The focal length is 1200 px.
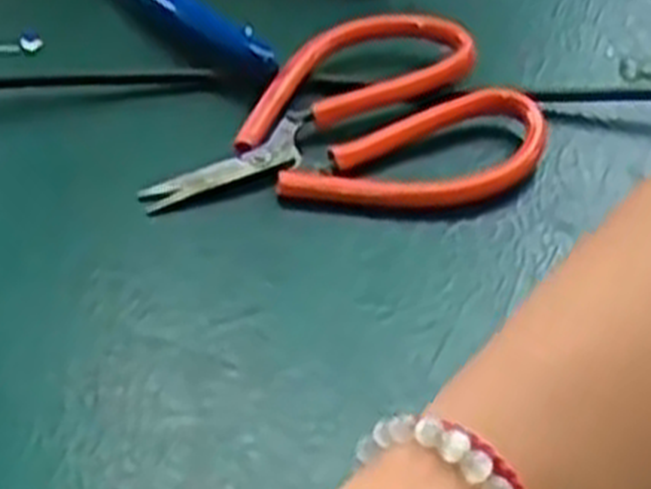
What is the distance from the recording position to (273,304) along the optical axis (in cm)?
30.2

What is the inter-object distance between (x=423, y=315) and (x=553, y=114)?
96 millimetres

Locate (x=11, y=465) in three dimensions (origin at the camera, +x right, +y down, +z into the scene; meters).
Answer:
(-0.070, 0.049, 0.268)

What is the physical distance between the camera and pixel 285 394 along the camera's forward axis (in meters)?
0.283

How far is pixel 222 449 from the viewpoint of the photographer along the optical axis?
0.272 m

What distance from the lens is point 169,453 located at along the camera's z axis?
0.269 m

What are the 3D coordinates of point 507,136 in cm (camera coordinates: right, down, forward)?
(5.5, -3.3, 36.3)

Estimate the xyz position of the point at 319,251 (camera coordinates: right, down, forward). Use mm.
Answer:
(-2, 2, 321)

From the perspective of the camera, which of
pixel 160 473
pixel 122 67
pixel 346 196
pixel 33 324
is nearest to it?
pixel 160 473

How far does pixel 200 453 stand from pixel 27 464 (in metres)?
0.038

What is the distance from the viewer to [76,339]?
292 millimetres

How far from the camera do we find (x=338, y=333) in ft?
0.986

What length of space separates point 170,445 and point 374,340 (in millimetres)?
60

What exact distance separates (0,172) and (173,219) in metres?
0.053

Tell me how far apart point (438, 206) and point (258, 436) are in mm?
91

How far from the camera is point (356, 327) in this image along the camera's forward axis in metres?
0.304

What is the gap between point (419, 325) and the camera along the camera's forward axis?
0.997 ft

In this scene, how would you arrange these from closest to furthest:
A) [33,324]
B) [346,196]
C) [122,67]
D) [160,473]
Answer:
1. [160,473]
2. [33,324]
3. [346,196]
4. [122,67]

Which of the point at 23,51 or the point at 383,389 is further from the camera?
the point at 23,51

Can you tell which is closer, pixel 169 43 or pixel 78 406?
pixel 78 406

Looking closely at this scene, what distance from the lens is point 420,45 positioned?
14.96 inches

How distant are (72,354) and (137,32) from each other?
138mm

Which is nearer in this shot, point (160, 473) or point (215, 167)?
point (160, 473)
